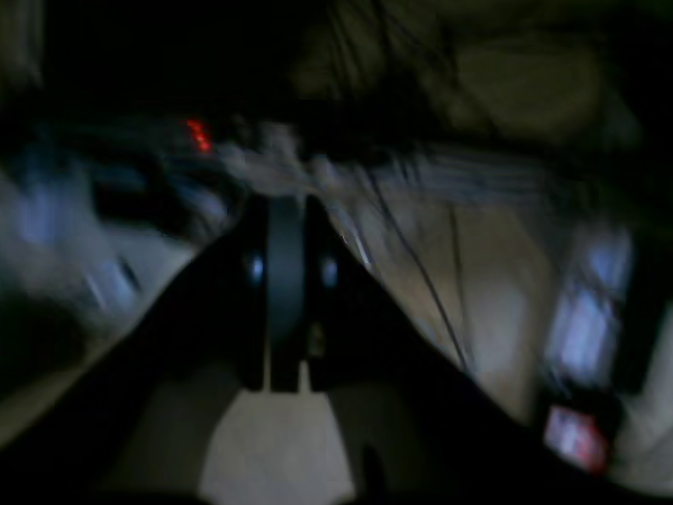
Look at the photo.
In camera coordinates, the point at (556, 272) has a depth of 21 inches.
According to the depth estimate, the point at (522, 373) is 22 inches from the camera.
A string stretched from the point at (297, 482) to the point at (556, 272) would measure 16 inches.
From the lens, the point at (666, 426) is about 21 inches away.
